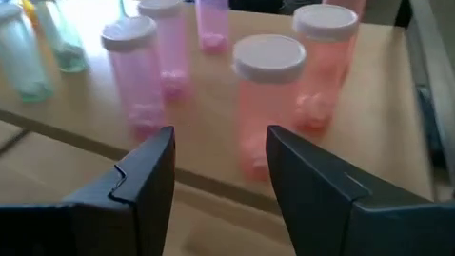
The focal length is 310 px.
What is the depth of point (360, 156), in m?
0.151
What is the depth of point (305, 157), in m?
0.078
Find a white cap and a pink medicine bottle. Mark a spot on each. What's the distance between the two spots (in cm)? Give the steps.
White cap: at (269, 55), depth ≈ 11.2 cm
Pink medicine bottle: at (162, 7), depth ≈ 16.3 cm
Difference in the image plane ≈ 5.4 cm
Depth difference = 16.3 − 11.2 = 5.1 cm
Distance = √(difference in the image plane² + depth difference²) = √(5.4² + 5.1²) = 7.4 cm
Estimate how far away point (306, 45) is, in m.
0.137
